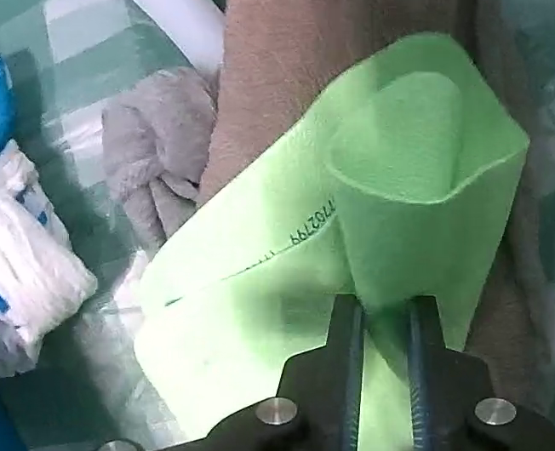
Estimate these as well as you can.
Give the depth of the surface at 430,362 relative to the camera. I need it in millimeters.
Around 91 mm.
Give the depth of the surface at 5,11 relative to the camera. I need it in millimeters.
Around 185 mm.
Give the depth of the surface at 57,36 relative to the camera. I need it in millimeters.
Around 182 mm.
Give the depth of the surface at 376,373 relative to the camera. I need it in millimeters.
Around 122 mm.
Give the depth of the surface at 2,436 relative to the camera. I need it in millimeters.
Around 167 mm.
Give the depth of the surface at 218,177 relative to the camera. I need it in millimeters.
Around 130 mm.
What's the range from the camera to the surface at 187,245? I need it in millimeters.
Close to 132 mm.
